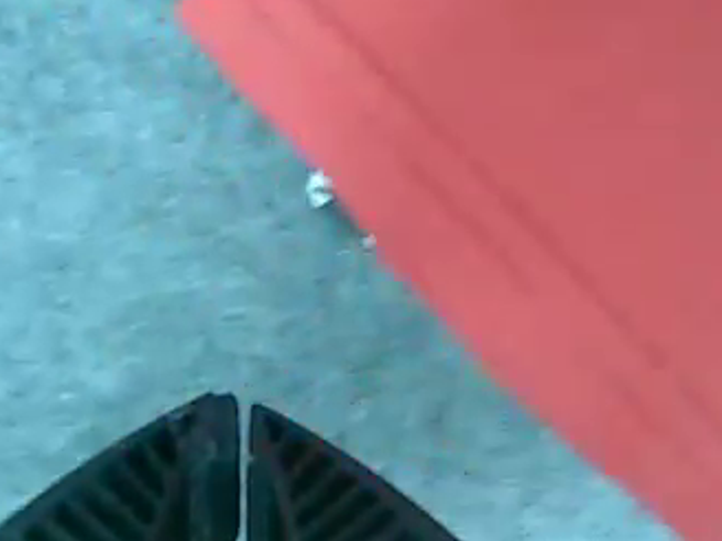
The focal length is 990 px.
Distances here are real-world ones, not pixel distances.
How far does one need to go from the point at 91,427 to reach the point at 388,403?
73 millimetres

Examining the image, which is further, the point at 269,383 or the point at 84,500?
the point at 269,383

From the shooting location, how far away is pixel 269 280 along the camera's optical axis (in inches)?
8.96

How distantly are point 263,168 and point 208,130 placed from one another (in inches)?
0.57

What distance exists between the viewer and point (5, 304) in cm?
22.7

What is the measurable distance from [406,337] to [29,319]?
0.290 feet

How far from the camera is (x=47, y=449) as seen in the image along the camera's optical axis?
242mm

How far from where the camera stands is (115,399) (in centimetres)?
23.7

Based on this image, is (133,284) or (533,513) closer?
(133,284)

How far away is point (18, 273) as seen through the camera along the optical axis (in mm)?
224

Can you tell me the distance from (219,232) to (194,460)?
0.358 feet

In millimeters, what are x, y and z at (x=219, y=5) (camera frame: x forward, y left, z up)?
(158, 23, 42)

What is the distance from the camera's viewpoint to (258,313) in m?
0.23

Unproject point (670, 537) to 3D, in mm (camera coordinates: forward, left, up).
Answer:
(261, -79, -69)

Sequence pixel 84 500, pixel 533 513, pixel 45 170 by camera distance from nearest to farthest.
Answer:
pixel 84 500 < pixel 45 170 < pixel 533 513

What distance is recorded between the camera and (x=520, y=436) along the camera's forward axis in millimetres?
247

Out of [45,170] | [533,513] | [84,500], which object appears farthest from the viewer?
[533,513]

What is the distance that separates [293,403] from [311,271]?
1.38 inches

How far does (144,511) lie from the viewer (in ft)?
0.36

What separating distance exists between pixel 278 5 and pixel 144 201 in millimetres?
76

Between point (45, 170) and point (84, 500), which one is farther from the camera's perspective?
point (45, 170)

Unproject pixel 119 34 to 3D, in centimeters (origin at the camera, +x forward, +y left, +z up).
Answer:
(20.5, 5.0, 4.9)

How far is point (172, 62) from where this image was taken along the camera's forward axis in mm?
207
